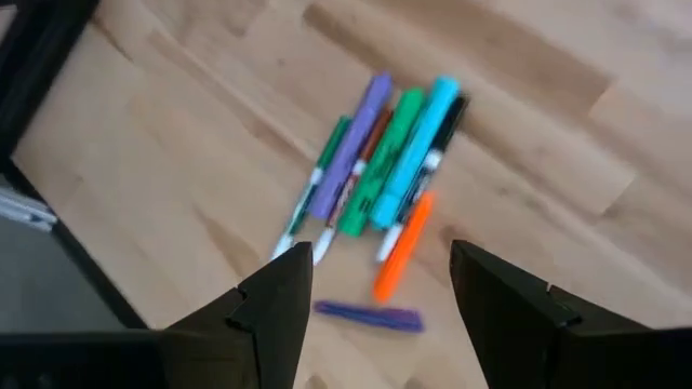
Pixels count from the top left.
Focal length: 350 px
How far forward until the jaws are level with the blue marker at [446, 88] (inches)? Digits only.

6.5

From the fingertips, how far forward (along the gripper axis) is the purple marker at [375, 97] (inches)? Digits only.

7.1

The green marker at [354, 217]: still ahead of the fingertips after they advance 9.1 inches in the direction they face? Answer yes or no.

No.

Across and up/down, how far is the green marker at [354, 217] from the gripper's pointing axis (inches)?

left 0.3, down 2.1

